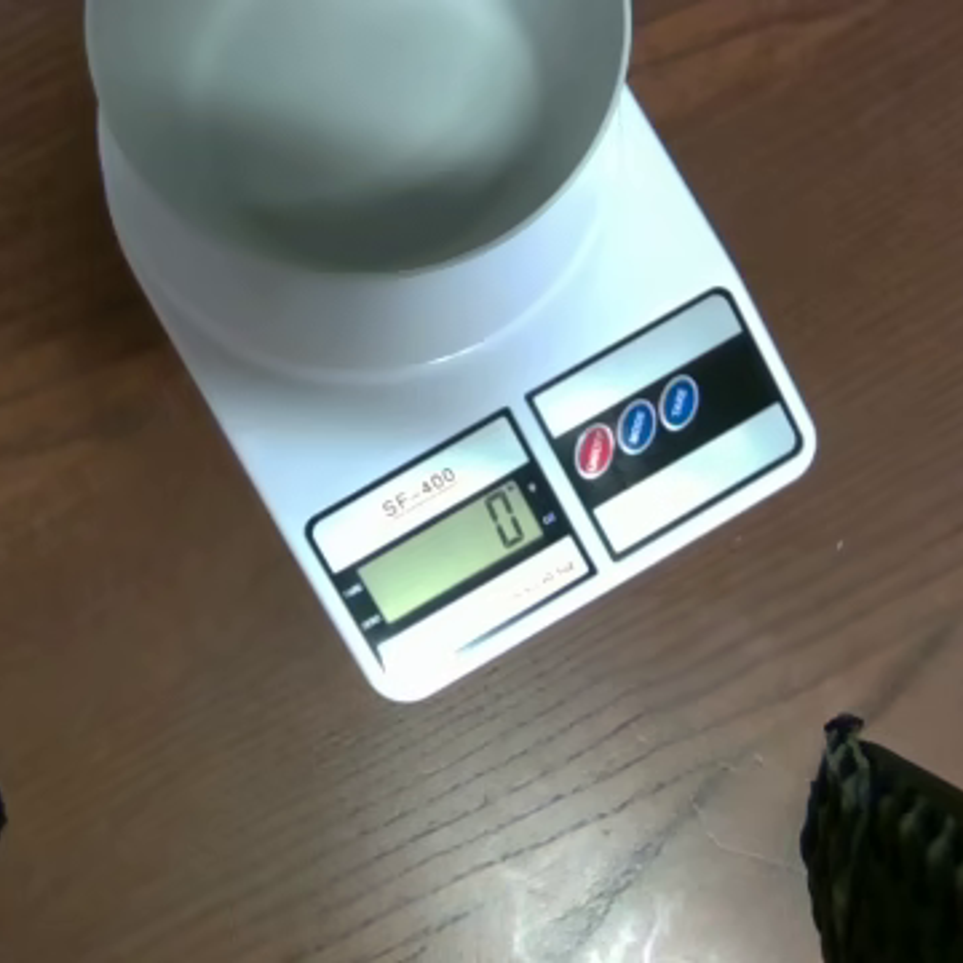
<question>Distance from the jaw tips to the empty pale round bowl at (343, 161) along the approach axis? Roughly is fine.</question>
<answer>0.17 m more.</answer>
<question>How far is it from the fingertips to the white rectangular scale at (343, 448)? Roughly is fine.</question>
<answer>roughly 0.16 m</answer>
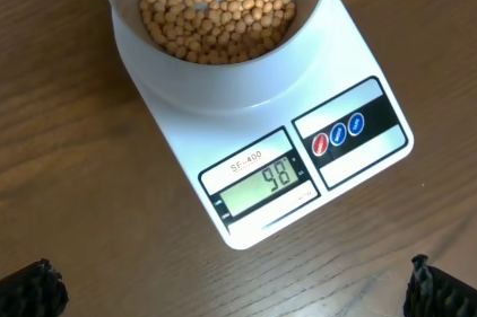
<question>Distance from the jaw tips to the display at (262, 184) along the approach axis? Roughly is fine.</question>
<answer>0.15 m more.</answer>
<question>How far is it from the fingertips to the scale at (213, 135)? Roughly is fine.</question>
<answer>roughly 0.16 m</answer>
